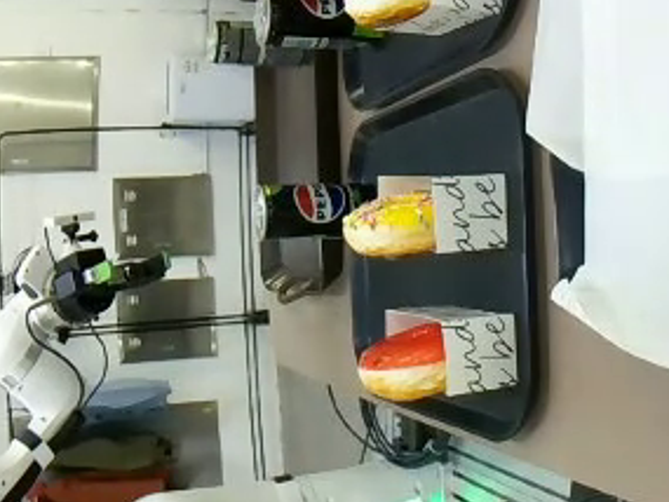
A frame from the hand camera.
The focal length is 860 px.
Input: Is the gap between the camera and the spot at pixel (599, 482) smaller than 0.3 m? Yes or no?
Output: no
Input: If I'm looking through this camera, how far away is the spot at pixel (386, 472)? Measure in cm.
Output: That's 103.9 cm.
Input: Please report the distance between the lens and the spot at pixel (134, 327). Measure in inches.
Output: The depth is 147.8 in.
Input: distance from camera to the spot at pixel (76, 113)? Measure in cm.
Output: 368.5 cm from the camera.
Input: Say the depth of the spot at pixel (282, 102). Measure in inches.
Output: Approximately 37.4 in.
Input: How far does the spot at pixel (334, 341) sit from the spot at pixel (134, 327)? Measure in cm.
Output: Straight line: 296.0 cm.
